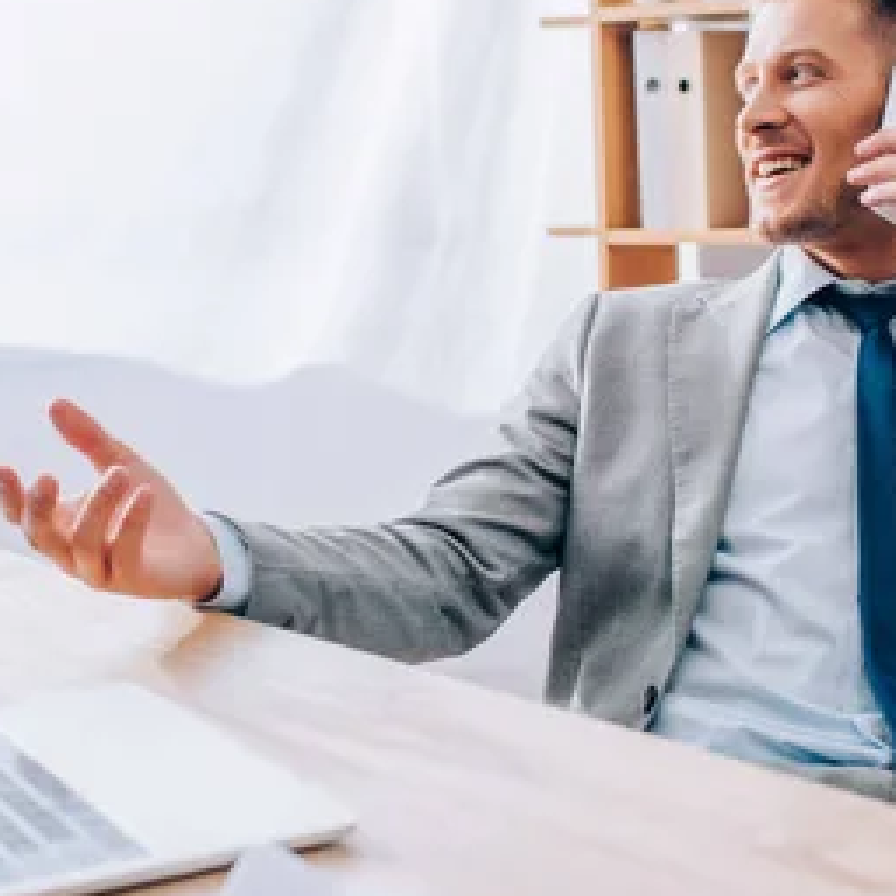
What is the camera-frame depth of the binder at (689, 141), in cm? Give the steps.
Edges: (687, 26), (692, 230)
Physical size across the line of sight ≈ 30.6 cm
Size in pixels = √((692 − 687)² + (230 − 26)²) = 204 px
Focal length ≈ 2070 px
Distance = focal length × physical size ÷ size in pixels = 2070 × 30.6 ÷ 204 = 310.5 cm
